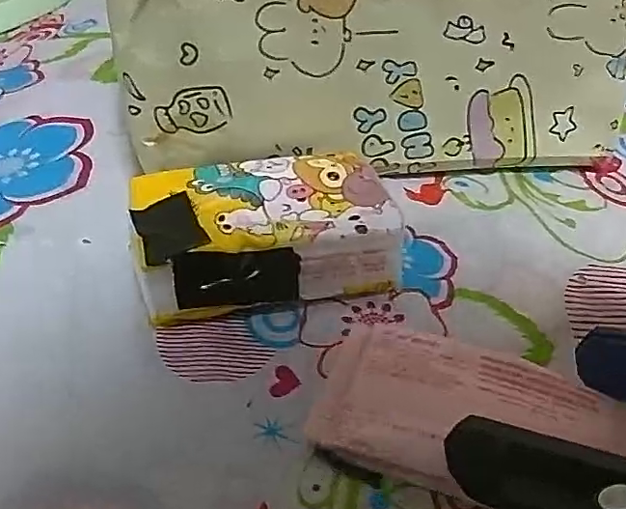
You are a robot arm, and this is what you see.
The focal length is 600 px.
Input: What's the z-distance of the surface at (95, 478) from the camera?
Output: 4.9 in.
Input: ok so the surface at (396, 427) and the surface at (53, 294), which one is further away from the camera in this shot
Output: The surface at (53, 294).
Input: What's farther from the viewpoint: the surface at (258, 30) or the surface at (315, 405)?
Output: The surface at (258, 30).
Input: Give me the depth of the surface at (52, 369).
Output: 5.8 in.
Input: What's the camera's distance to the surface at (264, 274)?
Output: 6.2 in.
